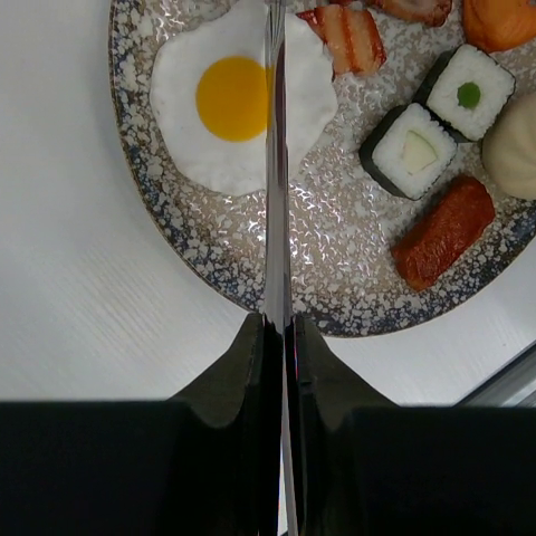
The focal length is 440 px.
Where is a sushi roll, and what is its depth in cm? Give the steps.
Pixel: (409, 150)
Endpoints: (378, 127), (438, 176)
Size in pixels = √((438 − 378)² + (176 − 127)²) = 77 px
Physical size ≈ 4.3 cm
Distance = focal length × physical size / size in pixels = 440 × 4.3 / 77 = 24.6 cm
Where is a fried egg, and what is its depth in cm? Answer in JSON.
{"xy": [208, 84], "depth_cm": 20.9}
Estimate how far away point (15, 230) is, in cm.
23.0
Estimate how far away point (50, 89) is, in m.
0.218
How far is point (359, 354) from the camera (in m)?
0.291
